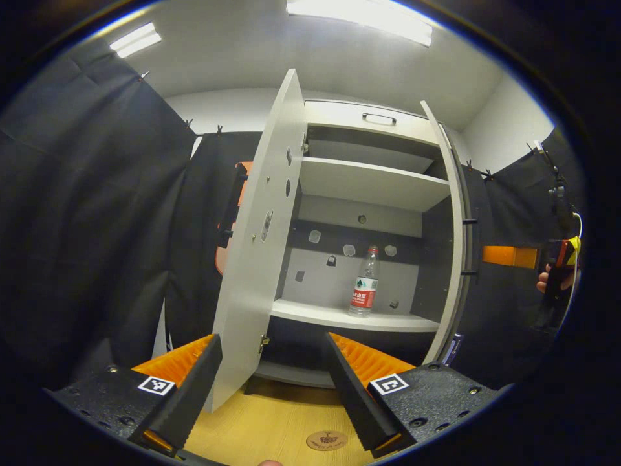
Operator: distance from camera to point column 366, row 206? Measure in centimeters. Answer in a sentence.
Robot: It's about 76.2 cm away.
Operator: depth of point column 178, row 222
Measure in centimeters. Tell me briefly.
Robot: 89.9 cm from the camera.
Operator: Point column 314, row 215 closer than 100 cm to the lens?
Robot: yes
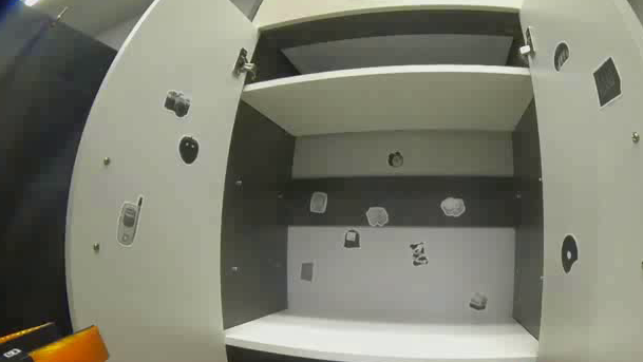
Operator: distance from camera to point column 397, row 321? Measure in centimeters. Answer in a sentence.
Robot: It's about 62.4 cm away.
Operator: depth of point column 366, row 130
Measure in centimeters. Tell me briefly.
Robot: 76.3 cm from the camera.
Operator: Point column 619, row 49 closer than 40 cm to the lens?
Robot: yes
